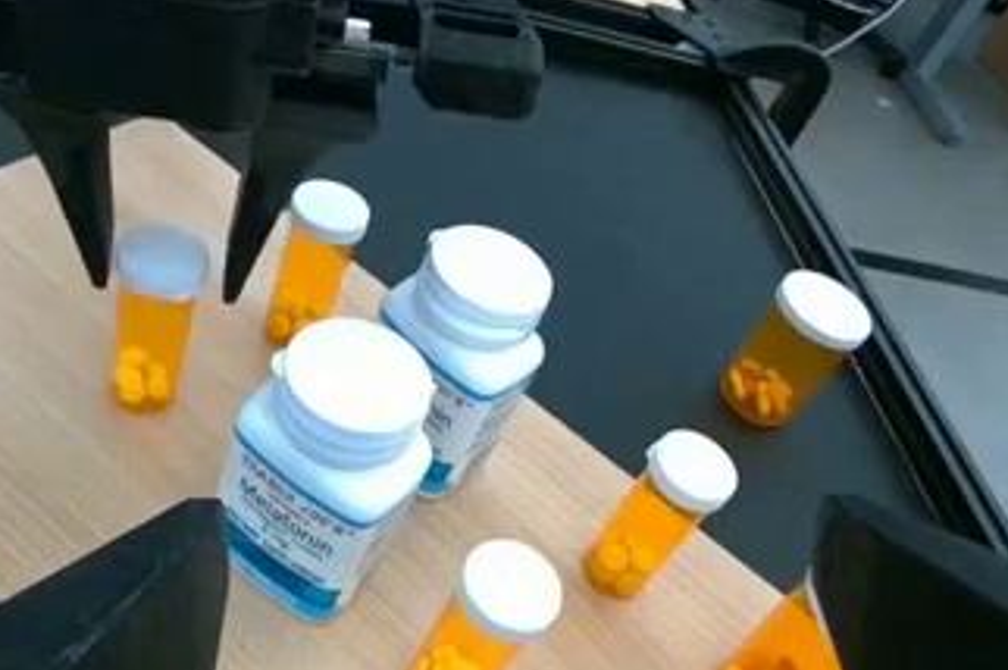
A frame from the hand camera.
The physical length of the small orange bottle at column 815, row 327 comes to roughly 3.0in.
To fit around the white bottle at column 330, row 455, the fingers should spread 2.0in.
